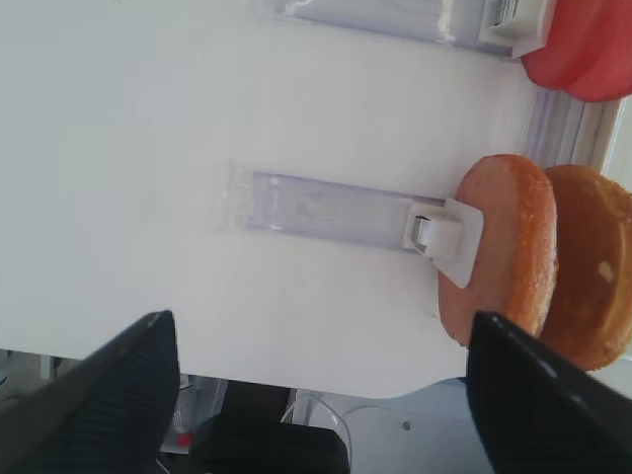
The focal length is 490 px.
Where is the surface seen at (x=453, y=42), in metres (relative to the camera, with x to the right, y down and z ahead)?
(0.075, -0.106, 0.267)

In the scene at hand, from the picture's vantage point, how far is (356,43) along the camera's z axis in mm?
265

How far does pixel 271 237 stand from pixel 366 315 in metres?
0.074

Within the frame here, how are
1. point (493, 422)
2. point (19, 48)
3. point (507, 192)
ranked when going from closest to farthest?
point (493, 422)
point (507, 192)
point (19, 48)

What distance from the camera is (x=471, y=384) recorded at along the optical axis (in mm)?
116

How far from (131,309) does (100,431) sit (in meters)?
0.223

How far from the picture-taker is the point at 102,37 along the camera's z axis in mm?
260

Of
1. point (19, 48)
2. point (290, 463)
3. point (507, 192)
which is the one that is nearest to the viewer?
point (507, 192)

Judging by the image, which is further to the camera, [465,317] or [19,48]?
[19,48]

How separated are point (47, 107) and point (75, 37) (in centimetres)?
4.0

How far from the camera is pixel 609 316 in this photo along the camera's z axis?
0.199 meters

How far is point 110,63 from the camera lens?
26.3cm

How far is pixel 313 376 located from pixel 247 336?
47 millimetres

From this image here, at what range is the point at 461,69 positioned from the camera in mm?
271

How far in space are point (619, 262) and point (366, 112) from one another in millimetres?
143

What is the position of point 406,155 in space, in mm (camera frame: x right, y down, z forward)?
(51, -46, 279)

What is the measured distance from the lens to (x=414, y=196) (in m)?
0.284

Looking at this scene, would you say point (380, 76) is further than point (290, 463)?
No

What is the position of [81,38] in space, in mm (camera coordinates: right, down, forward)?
(-123, -104, 260)

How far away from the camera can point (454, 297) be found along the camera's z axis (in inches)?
9.73

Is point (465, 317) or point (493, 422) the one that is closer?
point (493, 422)

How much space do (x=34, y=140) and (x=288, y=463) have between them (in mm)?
233

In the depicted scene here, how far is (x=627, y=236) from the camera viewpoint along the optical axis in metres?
0.197
